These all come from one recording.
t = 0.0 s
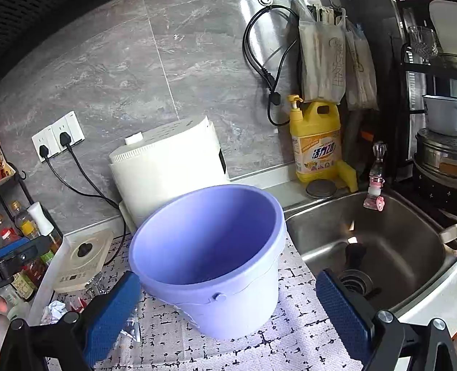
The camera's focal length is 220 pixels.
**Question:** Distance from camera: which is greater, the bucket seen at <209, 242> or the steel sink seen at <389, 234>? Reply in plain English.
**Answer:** The steel sink sits farther back.

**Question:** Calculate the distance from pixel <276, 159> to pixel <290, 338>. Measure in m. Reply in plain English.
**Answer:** That's roughly 0.479 m.

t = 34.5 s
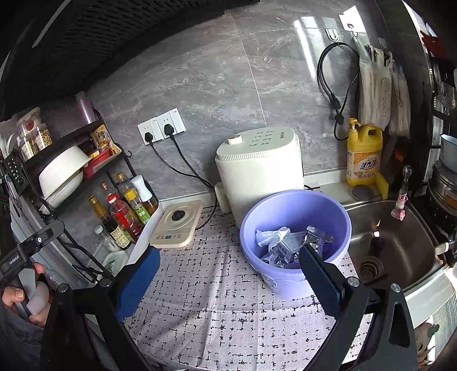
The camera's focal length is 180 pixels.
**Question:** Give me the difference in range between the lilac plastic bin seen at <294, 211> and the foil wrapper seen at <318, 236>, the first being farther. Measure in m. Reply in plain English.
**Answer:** Close to 0.068 m.

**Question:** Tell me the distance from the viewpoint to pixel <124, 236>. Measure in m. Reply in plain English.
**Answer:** It's roughly 0.599 m from the lens.

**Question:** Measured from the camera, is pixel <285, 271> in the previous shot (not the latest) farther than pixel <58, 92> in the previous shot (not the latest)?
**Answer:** No.

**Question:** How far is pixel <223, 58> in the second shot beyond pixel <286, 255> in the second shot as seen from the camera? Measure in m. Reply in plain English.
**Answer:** It's 0.105 m deeper.

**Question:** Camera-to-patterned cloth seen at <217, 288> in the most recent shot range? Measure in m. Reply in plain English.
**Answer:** 0.390 m, roughly.

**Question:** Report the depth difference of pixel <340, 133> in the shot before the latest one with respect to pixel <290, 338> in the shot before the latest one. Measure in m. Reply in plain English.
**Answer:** 0.307 m behind.

